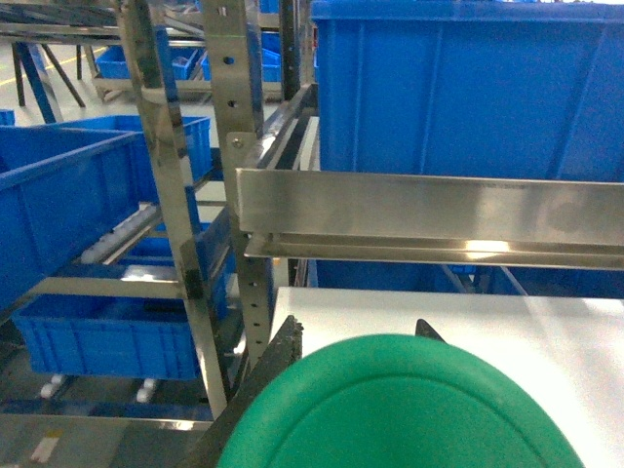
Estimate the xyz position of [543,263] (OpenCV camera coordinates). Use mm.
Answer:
(252, 24, 438)

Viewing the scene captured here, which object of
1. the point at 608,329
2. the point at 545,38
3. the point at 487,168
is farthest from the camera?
the point at 608,329

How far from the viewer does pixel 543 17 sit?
0.32 metres

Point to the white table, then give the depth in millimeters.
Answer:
(546,323), 468 millimeters

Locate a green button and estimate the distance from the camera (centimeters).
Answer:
(400, 409), 6.8 centimeters

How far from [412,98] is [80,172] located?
569mm

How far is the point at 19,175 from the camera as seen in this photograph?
51.3 cm

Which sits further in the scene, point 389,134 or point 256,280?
point 256,280

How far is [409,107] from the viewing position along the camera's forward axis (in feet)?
1.19

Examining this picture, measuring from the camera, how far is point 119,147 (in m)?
0.77

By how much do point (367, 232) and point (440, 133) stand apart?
0.400 ft

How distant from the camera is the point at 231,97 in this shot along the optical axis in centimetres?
47.2

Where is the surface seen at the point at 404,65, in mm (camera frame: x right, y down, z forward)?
(75, -156, 345)

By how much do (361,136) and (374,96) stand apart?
0.126 feet

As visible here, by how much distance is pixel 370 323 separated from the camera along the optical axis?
0.46 metres

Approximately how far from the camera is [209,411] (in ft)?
2.84

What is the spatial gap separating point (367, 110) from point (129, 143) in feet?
2.03

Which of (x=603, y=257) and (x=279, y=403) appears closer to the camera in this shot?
(x=279, y=403)

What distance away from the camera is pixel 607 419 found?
1.220ft
